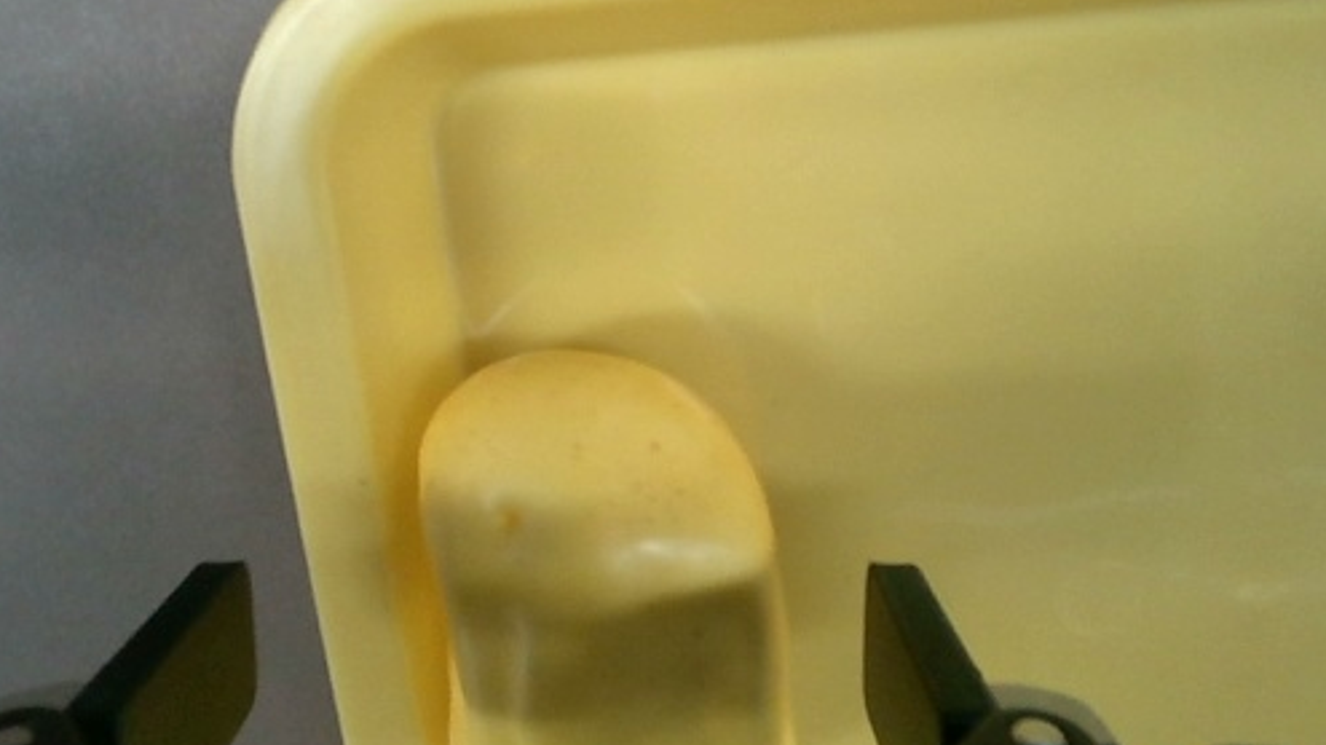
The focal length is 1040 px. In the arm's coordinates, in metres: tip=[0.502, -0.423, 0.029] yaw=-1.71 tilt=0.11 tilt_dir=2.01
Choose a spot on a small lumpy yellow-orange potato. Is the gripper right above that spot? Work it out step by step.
Small lumpy yellow-orange potato: at (598, 590)
Where the gripper would land: (561, 631)
Error right in the picture ≈ 0.006 m
Error up in the picture ≈ 0.008 m
Picture right, in the arm's axes = (cos(yaw), sin(yaw)) = (cos(-1.71), sin(-1.71)) = (-0.139, -0.990)
Picture up, in the arm's axes = (-sin(yaw), cos(yaw)) = (0.990, -0.139)
Move = error right × picture right + error up × picture up = 0.006 × (-0.139, -0.990) + 0.008 × (0.990, -0.139) = (0.007, -0.007) m
Target = tip + move = (0.502, -0.423) + (0.007, -0.007) = (0.509, -0.430) m
Distance to move = √(0.007² + (-0.007)²) = 0.010 m
Lined up (within 0.02 m)? 0.010 < 0.02, so yes
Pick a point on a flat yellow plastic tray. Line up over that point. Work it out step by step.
Flat yellow plastic tray: at (1048, 229)
Where the gripper would land: (561, 631)
Error right in the picture ≈ 0.084 m
Error up in the picture ≈ 0.059 m
Picture right, in the arm's axes = (cos(yaw), sin(yaw)) = (cos(-1.71), sin(-1.71)) = (-0.139, -0.990)
Picture up, in the arm's axes = (-sin(yaw), cos(yaw)) = (0.990, -0.139)
Move = error right × picture right + error up × picture up = 0.084 × (-0.139, -0.990) + 0.059 × (0.990, -0.139) = (0.047, -0.091) m
Target = tip + move = (0.502, -0.423) + (0.047, -0.091) = (0.549, -0.514) m
Distance to move = √(0.047² + (-0.091)²) = 0.102 m
Lined up before the move (within 0.02 m)? 0.102 ≥ 0.02, so no
